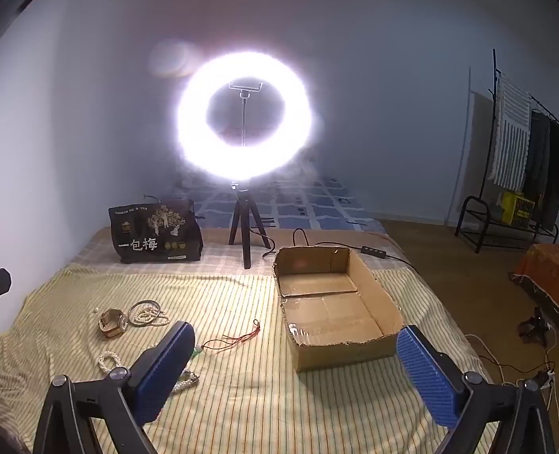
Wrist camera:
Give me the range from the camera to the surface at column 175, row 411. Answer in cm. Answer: 22.2cm.
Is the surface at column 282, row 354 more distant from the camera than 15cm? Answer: Yes.
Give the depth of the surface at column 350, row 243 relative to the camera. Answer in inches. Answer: 27.5in.
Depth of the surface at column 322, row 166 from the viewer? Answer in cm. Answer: 180.6cm.
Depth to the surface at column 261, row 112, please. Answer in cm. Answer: 47.9cm.
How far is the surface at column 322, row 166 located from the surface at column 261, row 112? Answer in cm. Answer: 139.1cm.
